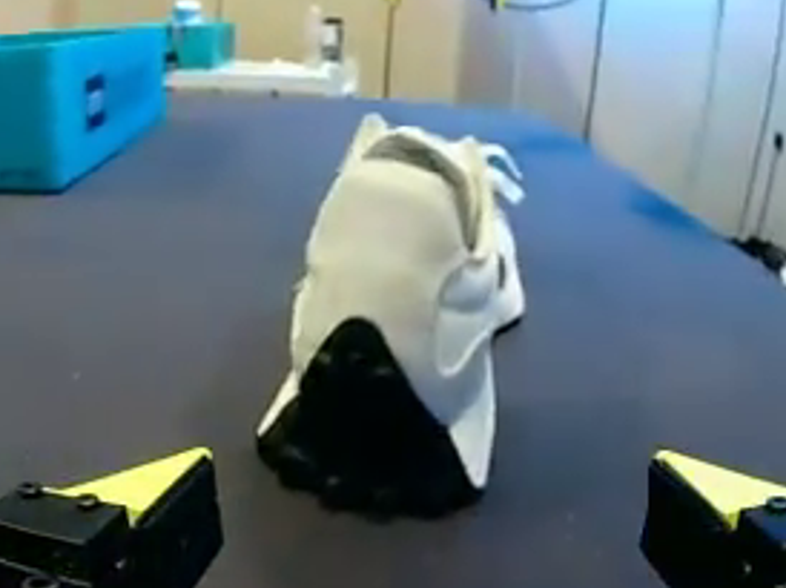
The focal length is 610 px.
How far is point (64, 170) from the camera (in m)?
0.497
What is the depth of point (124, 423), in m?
0.231
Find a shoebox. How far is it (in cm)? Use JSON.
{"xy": [18, 116], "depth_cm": 45.6}
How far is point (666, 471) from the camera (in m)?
0.097
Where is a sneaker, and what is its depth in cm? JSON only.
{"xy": [380, 417], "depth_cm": 19.3}
